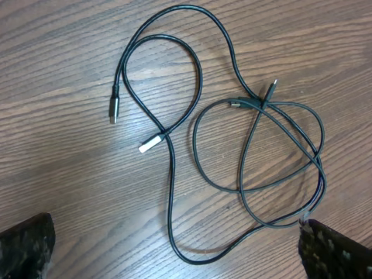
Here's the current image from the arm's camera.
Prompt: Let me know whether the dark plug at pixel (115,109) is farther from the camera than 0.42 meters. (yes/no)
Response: No.

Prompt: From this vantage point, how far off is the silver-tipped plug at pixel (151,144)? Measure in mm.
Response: 297 millimeters.

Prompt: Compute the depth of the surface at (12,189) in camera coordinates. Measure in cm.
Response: 26.1 centimeters.

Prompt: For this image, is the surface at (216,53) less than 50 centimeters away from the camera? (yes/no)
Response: Yes.

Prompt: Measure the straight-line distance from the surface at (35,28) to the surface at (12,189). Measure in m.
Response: 0.173 meters.

